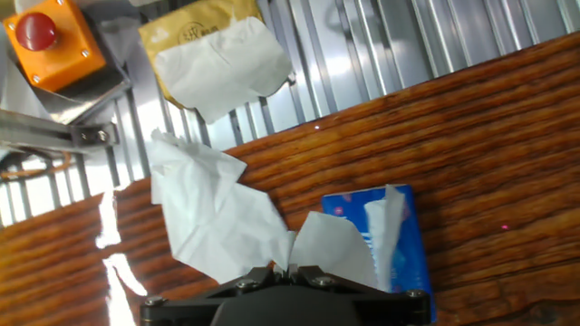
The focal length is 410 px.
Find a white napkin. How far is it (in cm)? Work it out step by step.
Location: (228, 68)
Edge pixels: (171, 94), (278, 43)
Apparent span = sqrt((278 - 171)^2 + (94 - 43)^2) = 119 px
Actual span ≈ 12.7 cm
Distance from the camera = focal length * actual span / apparent span = 410 * 12.7 / 119 = 43.8 cm
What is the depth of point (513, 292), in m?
0.443
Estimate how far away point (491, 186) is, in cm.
45.6
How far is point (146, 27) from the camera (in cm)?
45.3
